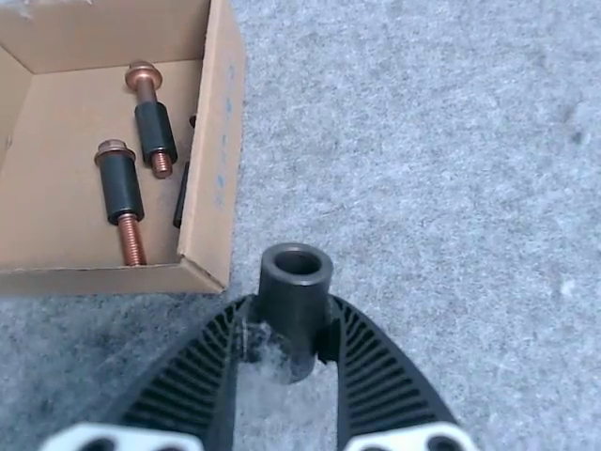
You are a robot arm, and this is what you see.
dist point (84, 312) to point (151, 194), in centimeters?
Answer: 6.9 centimeters.
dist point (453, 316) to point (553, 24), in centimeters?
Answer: 18.5 centimeters.
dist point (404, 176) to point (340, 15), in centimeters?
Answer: 12.1 centimeters.
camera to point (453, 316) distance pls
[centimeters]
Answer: 19.3 centimeters.
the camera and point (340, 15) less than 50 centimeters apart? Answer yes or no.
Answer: Yes.
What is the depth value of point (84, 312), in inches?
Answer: 8.4 inches.
